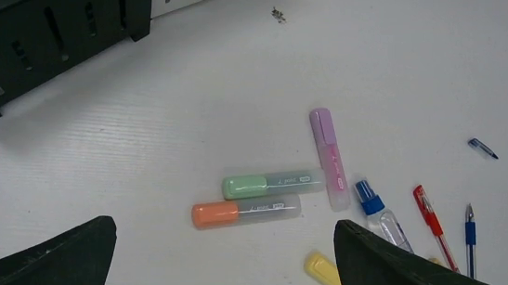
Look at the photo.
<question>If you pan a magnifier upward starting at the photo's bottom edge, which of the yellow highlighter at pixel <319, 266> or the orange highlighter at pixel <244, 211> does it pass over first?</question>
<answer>the yellow highlighter</answer>
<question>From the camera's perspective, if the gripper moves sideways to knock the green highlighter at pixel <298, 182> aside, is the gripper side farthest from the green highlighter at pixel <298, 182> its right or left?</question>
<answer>left</answer>
